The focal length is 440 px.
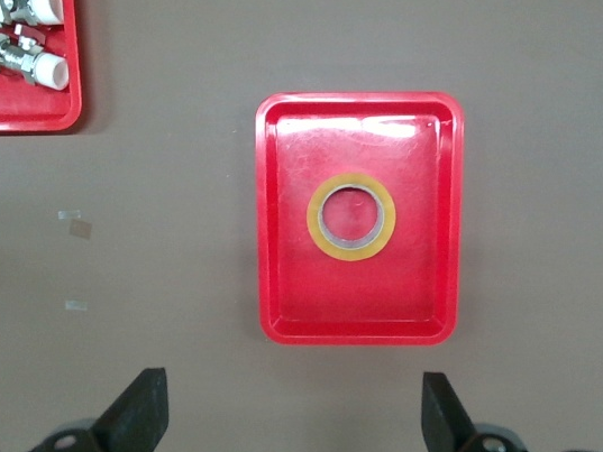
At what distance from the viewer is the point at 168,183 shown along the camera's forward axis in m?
0.605

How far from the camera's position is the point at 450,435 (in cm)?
11.2

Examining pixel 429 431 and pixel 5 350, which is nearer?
pixel 429 431

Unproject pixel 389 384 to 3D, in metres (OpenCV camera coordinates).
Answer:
(0.127, 0.229, 0.621)

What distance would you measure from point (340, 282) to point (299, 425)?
22.7cm

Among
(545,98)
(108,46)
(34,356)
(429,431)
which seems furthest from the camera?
(34,356)

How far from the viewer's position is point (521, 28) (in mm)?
541

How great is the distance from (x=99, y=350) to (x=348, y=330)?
0.364 meters

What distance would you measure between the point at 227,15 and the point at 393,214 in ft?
1.110

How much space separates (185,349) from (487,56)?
0.578m

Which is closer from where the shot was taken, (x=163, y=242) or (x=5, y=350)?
(x=163, y=242)

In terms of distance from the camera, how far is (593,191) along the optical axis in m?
0.561

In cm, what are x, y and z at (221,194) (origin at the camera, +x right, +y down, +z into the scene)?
(-10.8, -4.3, 60.2)

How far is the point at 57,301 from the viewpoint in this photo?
2.104 feet

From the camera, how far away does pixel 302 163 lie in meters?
0.586

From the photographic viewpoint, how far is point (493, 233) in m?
0.580

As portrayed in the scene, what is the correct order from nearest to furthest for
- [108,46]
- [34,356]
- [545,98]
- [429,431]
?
1. [429,431]
2. [545,98]
3. [108,46]
4. [34,356]

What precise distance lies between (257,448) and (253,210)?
1.170 ft

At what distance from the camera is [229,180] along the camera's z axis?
59.9 cm

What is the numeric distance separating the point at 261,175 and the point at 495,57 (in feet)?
1.122

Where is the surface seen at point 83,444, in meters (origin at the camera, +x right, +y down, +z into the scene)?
(-0.054, 0.055, 0.112)

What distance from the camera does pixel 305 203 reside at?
0.594m
